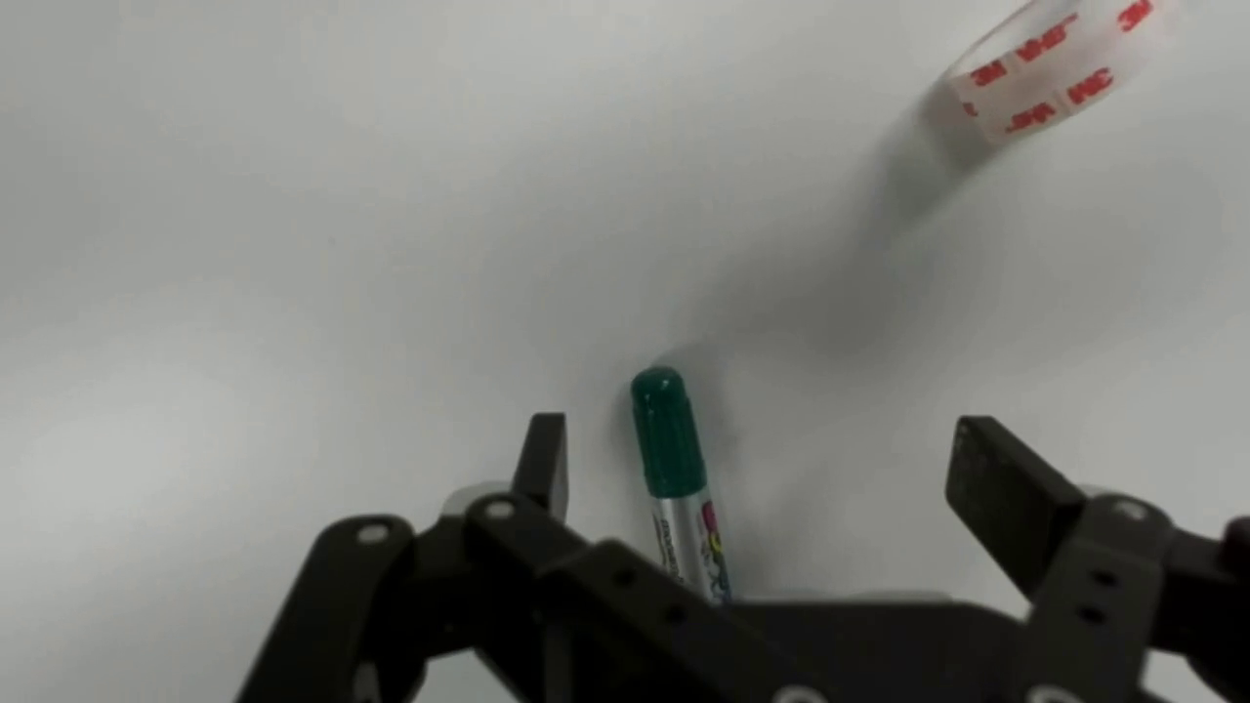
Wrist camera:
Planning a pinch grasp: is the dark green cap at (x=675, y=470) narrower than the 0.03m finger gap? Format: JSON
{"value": true}

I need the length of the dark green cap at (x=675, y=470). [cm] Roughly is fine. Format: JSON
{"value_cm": 4}

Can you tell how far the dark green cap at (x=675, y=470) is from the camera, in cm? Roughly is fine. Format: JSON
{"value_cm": 19}

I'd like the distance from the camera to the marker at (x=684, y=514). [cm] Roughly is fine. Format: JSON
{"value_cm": 20}

